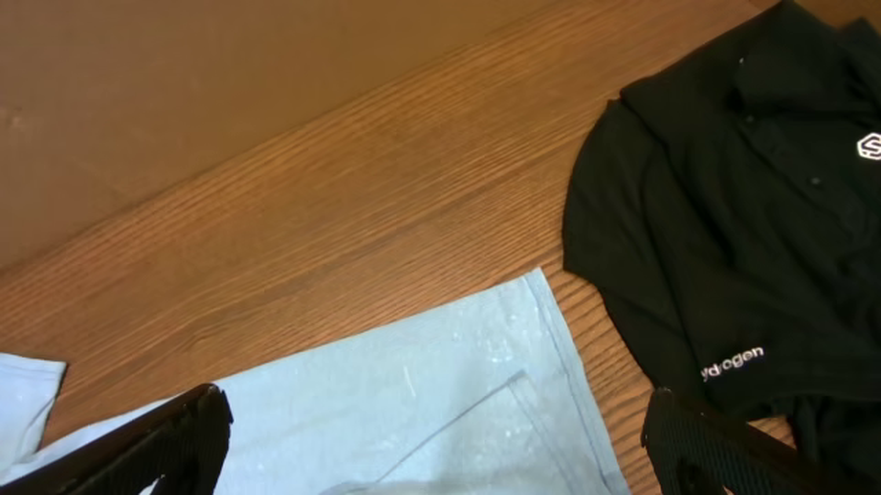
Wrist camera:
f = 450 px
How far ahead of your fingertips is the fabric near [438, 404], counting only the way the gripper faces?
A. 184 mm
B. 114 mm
A

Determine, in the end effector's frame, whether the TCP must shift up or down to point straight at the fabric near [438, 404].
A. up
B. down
B

